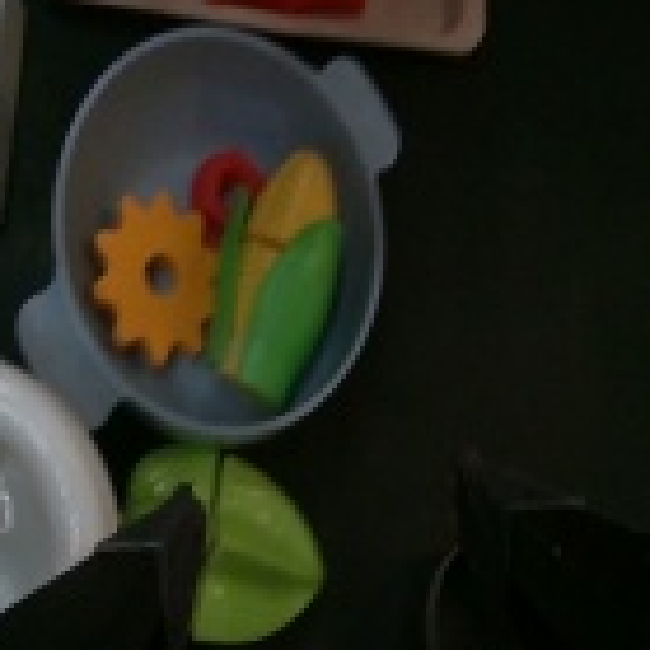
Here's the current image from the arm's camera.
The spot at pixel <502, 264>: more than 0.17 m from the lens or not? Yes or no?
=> yes
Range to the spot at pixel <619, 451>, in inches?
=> Around 13.2 in.
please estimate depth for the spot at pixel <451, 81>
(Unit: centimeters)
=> The depth is 35.3 cm.
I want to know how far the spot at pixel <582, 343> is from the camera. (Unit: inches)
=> The camera is 13.4 in from the spot at pixel <582, 343>.
